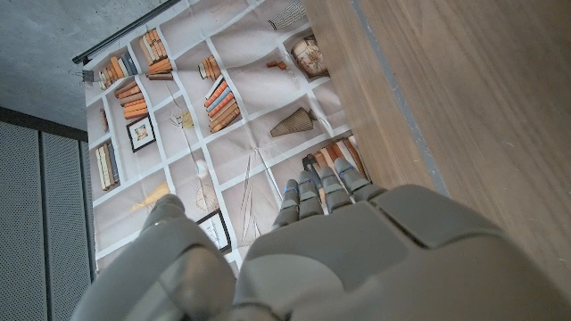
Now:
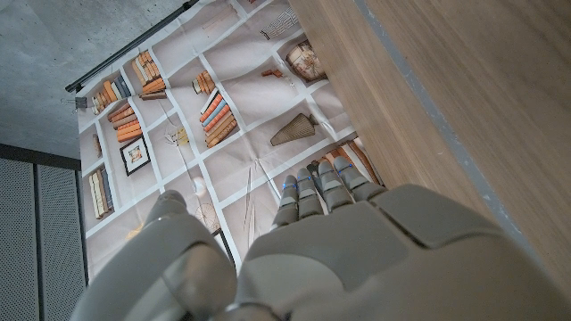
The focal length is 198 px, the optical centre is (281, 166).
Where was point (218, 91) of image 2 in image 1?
[223, 78]
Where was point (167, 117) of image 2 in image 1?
[173, 99]
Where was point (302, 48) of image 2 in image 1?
[307, 42]
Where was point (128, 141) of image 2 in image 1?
[135, 119]
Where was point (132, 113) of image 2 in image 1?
[139, 92]
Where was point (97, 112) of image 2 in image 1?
[104, 87]
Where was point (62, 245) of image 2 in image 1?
[66, 212]
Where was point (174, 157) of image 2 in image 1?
[178, 138]
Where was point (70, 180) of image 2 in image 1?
[74, 150]
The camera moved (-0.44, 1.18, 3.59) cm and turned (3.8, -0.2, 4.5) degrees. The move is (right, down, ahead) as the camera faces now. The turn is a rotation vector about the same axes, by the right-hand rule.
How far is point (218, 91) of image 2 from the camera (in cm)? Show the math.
Same point in image 1: (223, 78)
Lens distortion: small, but non-square pixels can throw off triangulation
Estimated depth ≈ 61.2 cm
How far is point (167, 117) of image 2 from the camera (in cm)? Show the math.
Same point in image 1: (173, 99)
Lens distortion: small
With the camera's turn undone = (173, 99) rotated by (-3.8, 0.2, -4.5) degrees = (172, 122)
Parallax in x = 172 - 167 = 5 px, too small to triangulate
Estimated depth ≈ 64.8 cm
